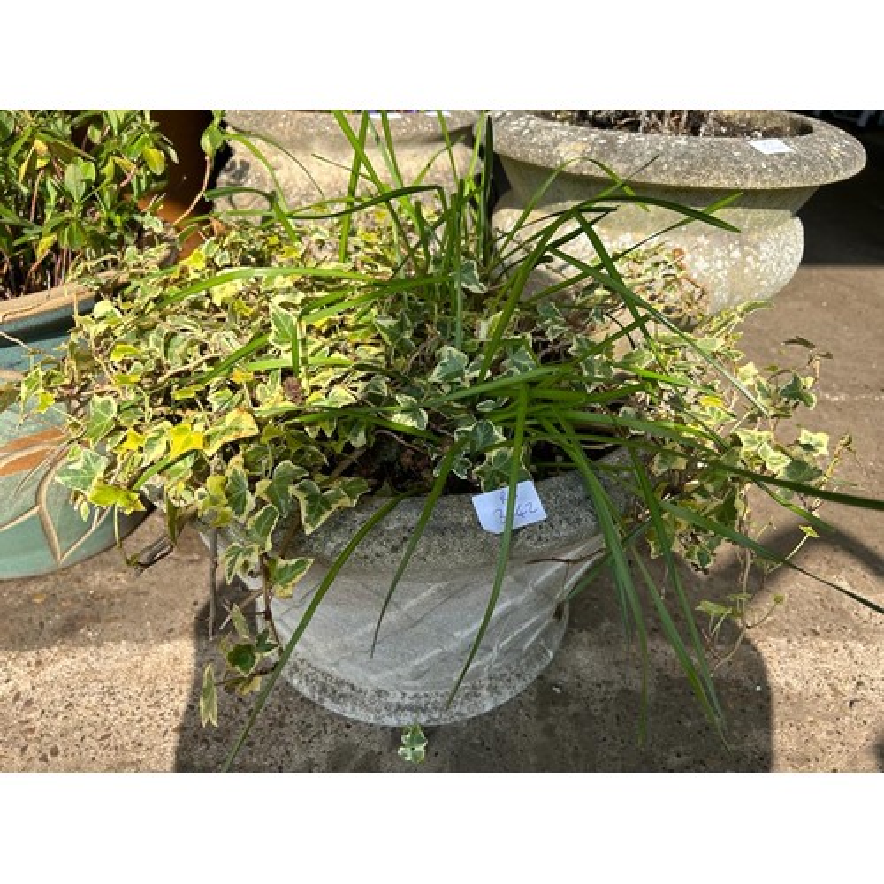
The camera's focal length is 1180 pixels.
Is the ivy leaf near 326,501 or the stone planter lip near 686,152 the larger object? Return JSON.
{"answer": "stone planter lip"}

What distance is the ivy leaf near 326,501 from the camera at in cm? Return JSON.
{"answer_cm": 93.3}

How long is the white paper label near 497,508 in actual size in cm? Return JSON.
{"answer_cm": 5.1}

What's farther from the viewpoint: the stone planter lip near 686,152 or the weathered stone bowl near 434,607? Return JSON.
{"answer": "stone planter lip"}

